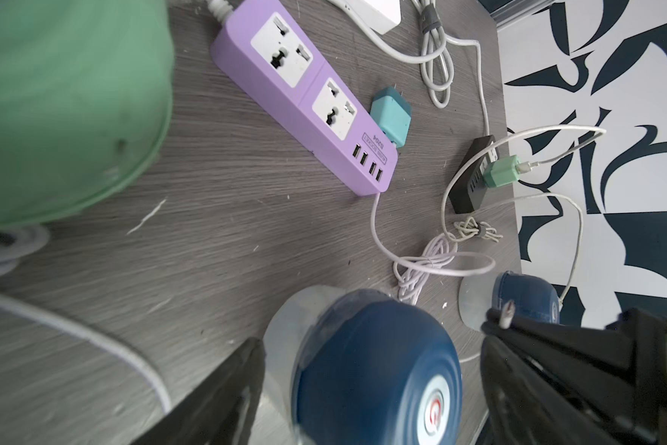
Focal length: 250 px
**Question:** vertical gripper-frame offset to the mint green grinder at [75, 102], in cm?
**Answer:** 8.3 centimetres up

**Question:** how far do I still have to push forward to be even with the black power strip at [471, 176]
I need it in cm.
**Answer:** Approx. 29.6 centimetres

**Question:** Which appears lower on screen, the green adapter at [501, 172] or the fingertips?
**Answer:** The fingertips

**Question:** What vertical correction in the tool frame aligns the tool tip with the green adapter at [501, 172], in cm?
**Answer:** 3.8 centimetres down

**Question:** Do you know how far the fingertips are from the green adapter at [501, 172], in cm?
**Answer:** Approx. 36.9 centimetres

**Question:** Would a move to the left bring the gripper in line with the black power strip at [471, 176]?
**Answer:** No

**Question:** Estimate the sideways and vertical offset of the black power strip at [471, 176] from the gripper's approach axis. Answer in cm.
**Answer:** 15.7 centimetres right and 4.0 centimetres down

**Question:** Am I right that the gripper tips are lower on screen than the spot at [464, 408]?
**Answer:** No

